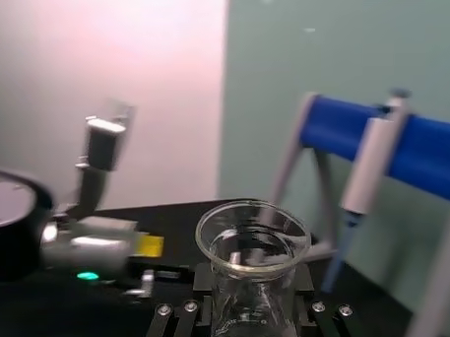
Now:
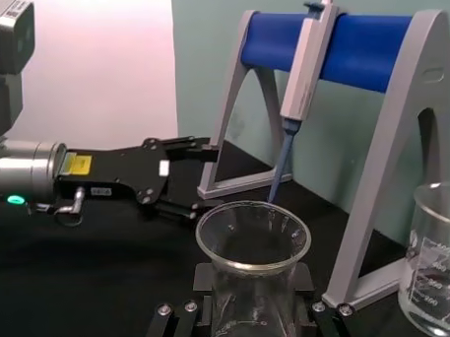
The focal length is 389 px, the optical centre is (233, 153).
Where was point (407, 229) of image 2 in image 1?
out of view
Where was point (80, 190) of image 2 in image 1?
[150, 273]
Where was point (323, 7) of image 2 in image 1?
[394, 109]
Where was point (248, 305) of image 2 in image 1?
moved
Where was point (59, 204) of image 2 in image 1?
[126, 283]
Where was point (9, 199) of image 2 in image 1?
[80, 275]
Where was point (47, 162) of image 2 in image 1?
[123, 243]
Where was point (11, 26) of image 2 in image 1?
[118, 131]
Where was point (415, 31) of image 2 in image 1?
out of view
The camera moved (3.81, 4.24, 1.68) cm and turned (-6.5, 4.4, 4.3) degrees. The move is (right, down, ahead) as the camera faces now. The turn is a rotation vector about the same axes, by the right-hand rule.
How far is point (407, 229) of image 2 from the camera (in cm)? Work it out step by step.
In image 1: out of view, so can't triangulate
Depth ~ 47.0 cm
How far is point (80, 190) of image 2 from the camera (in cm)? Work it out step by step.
In image 1: (150, 273)
Lens distortion: small
Corrected for the turn = (150, 273) rotated by (6.5, -4.4, -4.3) degrees = (129, 235)
Shift in x = 129 - 80 = 49 px
Pixels from centre = 129 - 233 = -104 px
Depth = (focal length * move right - pixels from centre * move ahead) / shift = (389 * 3.81 - (-104) * 1.68) / 49 = (1482.09 - (-174.72)) / 49 = 1656.81 / 49 = 33.8 cm
